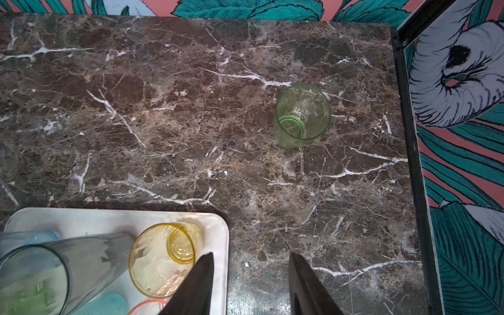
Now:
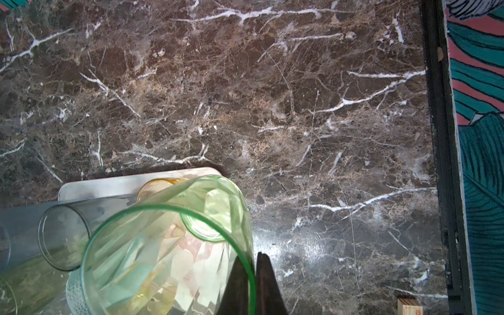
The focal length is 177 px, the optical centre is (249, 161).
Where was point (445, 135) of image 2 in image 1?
[421, 213]
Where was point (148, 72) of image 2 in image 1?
[165, 106]
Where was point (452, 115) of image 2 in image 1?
[424, 197]
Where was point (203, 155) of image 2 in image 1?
[208, 199]
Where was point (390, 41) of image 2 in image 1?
[382, 131]
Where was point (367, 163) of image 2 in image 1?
[365, 230]
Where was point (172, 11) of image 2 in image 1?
[202, 61]
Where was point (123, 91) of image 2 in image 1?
[132, 119]
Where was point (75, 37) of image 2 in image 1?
[93, 57]
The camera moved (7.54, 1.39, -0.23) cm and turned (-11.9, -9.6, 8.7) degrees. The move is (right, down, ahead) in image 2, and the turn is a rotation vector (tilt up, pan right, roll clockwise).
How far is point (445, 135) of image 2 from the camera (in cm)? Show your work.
In image 1: (421, 213)
Lens distortion: small
Corrected for the turn = (421, 213) rotated by (11.9, 9.6, -8.7) degrees = (489, 148)
Parallax in x = 489 - 445 = 44 px
Pixels from centre = 489 - 249 = 240 px
Depth = (focal length × move right - pixels from centre × move ahead) / parallax = (177 × 7.54 - 240 × (-0.23)) / 44 = (1334.58 - (-55.2)) / 44 = 1389.78 / 44 = 31.6 cm
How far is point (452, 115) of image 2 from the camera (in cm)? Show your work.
In image 1: (424, 197)
Lens distortion: small
Corrected for the turn = (424, 197) rotated by (11.9, 9.6, -8.7) degrees = (495, 129)
Parallax in x = 495 - 452 = 43 px
Pixels from centre = 495 - 249 = 246 px
Depth = (focal length × move right - pixels from centre × move ahead) / parallax = (177 × 7.54 - 246 × (-0.23)) / 43 = (1334.58 - (-56.58)) / 43 = 1391.16 / 43 = 32.4 cm
